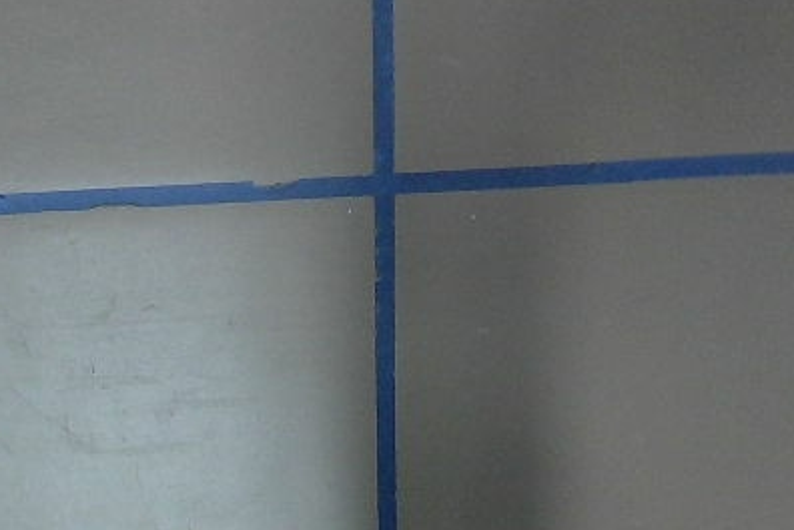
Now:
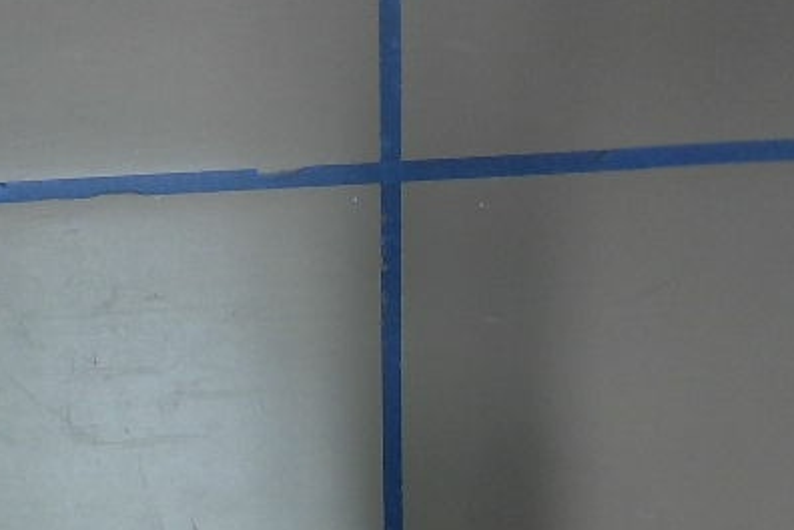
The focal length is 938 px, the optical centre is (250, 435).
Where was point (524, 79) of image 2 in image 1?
[515, 93]
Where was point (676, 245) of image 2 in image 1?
[666, 257]
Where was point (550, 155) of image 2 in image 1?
[541, 168]
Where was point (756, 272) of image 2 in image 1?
[744, 282]
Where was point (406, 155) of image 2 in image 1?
[398, 168]
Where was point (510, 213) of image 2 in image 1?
[502, 225]
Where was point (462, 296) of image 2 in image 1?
[455, 306]
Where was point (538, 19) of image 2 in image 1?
[529, 34]
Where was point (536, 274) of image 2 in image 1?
[528, 284]
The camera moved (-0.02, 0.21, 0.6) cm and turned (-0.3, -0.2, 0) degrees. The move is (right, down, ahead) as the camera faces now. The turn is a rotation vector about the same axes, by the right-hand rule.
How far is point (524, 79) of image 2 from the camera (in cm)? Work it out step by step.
In image 1: (515, 93)
Lens distortion: small
Without the rotation = (515, 93) rotated by (0.3, 0.2, 0) degrees = (519, 87)
Shift in y = 87 − 79 = 8 px, too small to triangulate
Depth by eye ≈ 43.7 cm
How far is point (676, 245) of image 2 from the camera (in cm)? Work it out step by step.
In image 1: (666, 257)
Lens distortion: small
Without the rotation = (666, 257) rotated by (0.3, 0.2, 0) degrees = (670, 252)
Shift in y = 252 − 245 = 7 px, too small to triangulate
Depth by eye ≈ 45.4 cm
